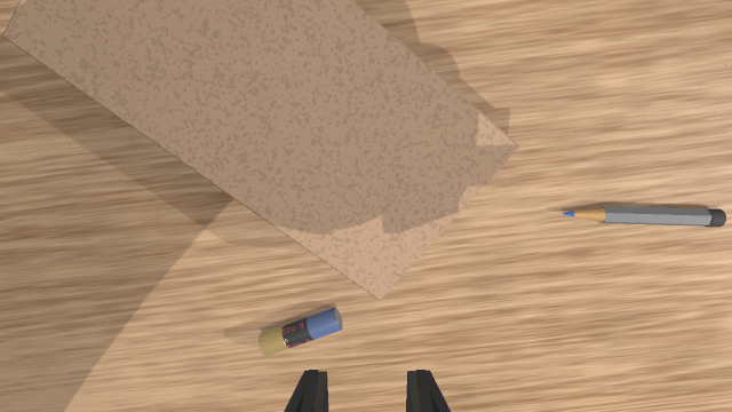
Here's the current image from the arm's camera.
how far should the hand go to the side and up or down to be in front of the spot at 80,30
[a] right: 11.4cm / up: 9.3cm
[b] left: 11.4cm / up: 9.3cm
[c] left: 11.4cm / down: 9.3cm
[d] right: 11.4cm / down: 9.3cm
b
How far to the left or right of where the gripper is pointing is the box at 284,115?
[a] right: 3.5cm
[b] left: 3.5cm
b
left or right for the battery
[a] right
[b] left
b
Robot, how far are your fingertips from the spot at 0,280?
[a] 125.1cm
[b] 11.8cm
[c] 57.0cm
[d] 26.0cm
d
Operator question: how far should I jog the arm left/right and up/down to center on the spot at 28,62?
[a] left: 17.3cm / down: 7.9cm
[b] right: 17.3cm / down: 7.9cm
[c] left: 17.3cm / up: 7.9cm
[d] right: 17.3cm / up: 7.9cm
c
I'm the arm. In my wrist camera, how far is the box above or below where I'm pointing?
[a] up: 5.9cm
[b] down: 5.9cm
a
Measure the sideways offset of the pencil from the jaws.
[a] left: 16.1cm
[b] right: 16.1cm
b
